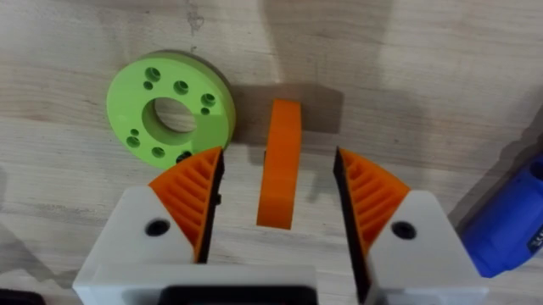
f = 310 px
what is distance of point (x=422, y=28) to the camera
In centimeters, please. Somewhere near 18.2 cm.
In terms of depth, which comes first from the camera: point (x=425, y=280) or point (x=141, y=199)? Looks like point (x=425, y=280).
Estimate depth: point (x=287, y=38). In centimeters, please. I'd say 18.9 cm.
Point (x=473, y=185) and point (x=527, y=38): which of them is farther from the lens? Looks like point (x=473, y=185).
